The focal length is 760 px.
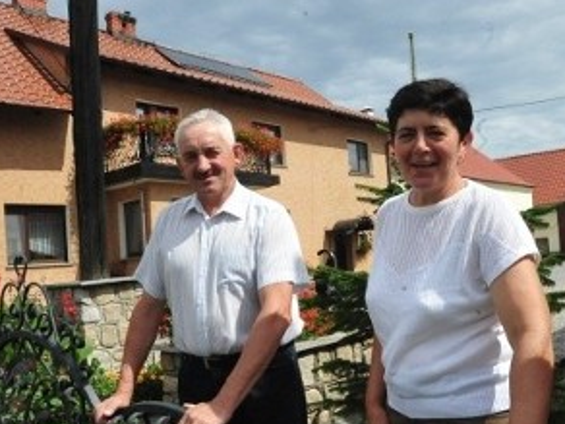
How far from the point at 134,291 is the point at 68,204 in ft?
22.8

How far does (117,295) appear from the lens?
8827 mm

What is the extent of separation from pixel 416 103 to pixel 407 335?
56 cm

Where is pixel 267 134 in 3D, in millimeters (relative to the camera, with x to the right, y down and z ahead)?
(-314, -1751, 17408)

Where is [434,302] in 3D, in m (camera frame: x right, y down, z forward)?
(0.35, 0.21, 1.73)

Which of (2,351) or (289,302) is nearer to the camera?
(289,302)

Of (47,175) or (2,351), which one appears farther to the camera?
(47,175)

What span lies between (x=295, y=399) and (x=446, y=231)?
983mm

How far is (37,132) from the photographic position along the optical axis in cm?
1525

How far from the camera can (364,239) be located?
20582mm

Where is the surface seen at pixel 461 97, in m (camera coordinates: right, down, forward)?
(0.44, -0.28, 1.86)

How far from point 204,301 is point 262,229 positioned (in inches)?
11.7

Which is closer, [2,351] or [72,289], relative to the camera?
[2,351]

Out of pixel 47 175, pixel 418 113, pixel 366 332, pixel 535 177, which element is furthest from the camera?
pixel 535 177

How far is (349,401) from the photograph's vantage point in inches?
172

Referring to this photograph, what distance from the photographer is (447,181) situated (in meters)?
1.85

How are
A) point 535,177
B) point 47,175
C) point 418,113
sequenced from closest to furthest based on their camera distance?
point 418,113, point 47,175, point 535,177

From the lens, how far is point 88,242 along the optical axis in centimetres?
911

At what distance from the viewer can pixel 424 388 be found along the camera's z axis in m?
1.77

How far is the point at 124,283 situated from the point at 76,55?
2.76 metres

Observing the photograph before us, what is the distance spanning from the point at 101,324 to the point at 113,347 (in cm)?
33

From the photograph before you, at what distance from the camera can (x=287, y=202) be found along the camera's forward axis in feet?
65.2

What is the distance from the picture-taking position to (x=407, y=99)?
186 centimetres
